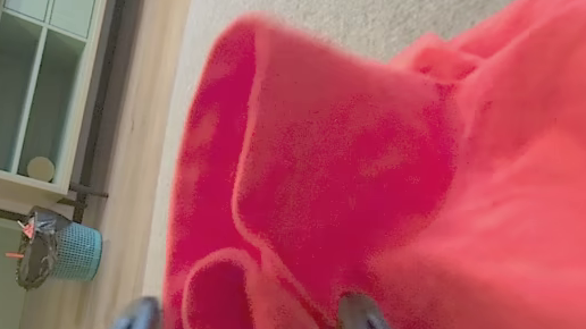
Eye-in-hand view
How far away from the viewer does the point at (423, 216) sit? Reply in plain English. The picture puts the point at (423, 216) at a depth of 0.135 meters.
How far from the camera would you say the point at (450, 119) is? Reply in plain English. In camera coordinates, the point at (450, 119) has a depth of 0.136 meters.
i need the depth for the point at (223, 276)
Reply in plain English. The range from the camera to the point at (223, 276) is 0.127 meters.
